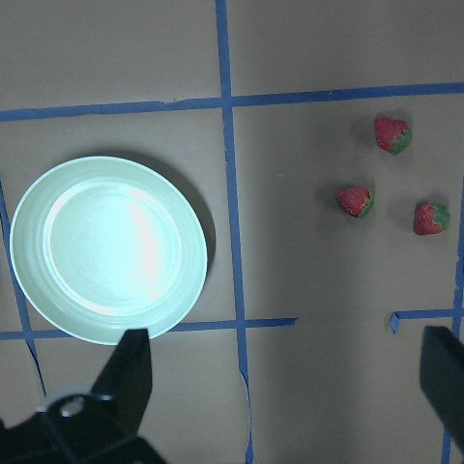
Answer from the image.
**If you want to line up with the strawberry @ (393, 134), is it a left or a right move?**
right

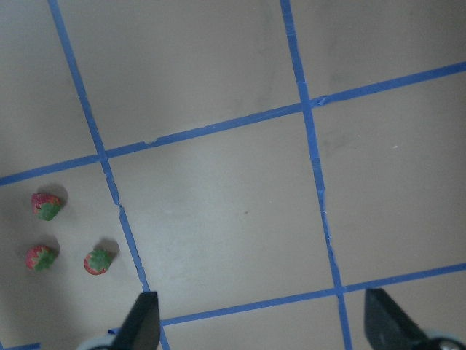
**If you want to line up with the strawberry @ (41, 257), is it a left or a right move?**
left

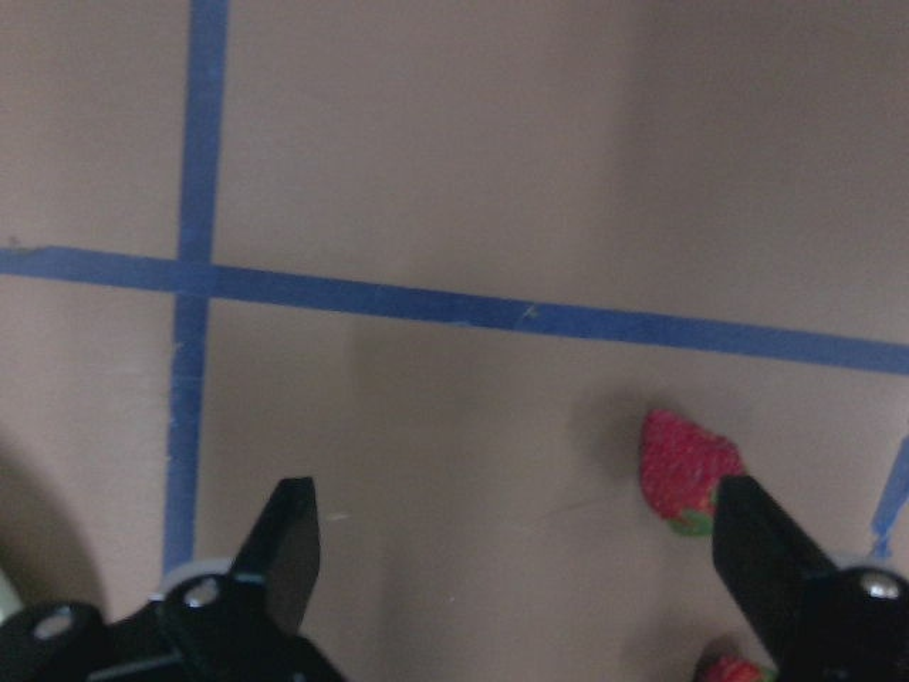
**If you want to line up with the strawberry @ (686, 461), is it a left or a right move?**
right

